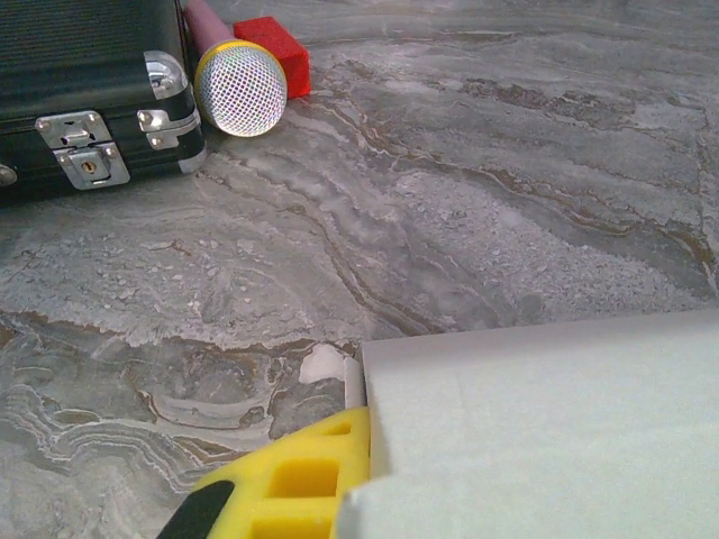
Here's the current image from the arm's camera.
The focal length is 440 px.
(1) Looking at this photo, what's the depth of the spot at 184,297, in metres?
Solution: 0.197 metres
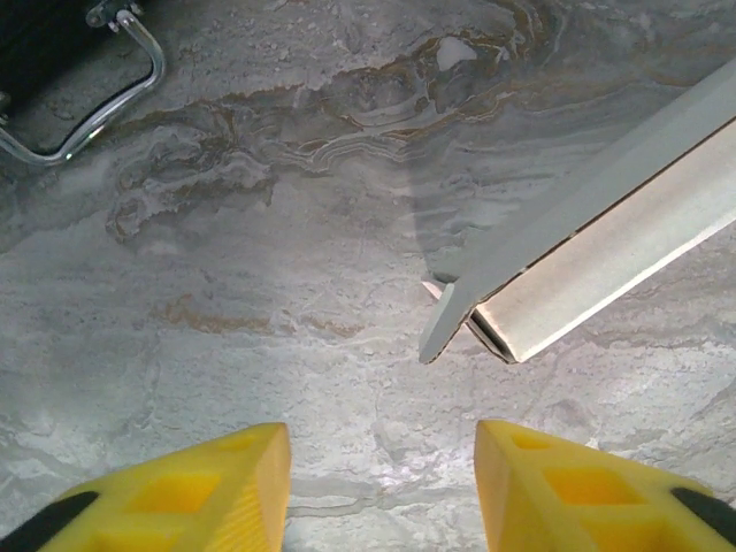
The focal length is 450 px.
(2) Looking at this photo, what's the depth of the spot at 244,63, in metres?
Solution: 0.260 metres
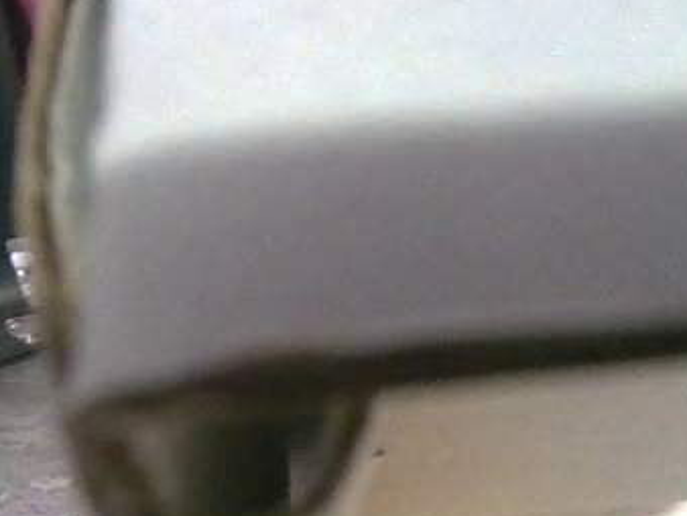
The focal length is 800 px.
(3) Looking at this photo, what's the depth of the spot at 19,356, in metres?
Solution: 0.253 metres
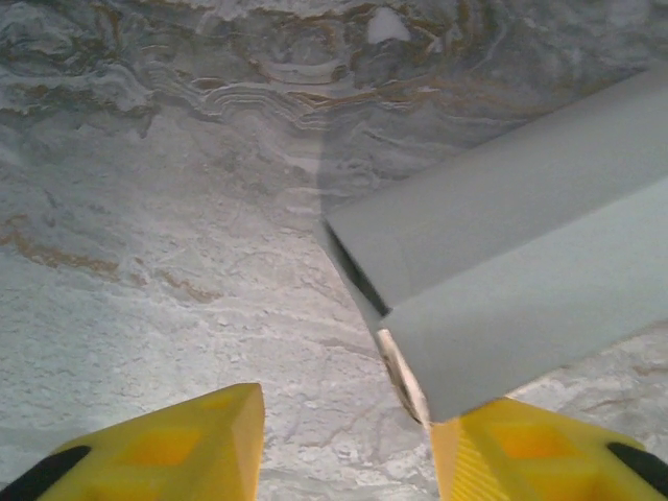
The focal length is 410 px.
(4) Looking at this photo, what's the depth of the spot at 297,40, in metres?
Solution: 0.205 metres
